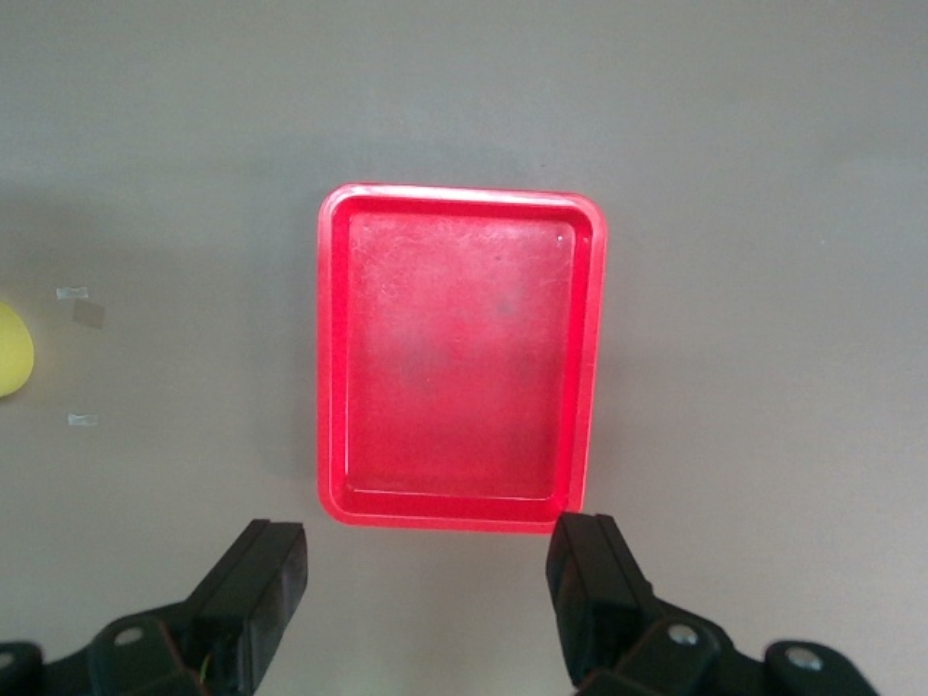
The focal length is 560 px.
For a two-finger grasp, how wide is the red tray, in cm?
~26.2 cm.
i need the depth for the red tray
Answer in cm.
~55.0 cm.
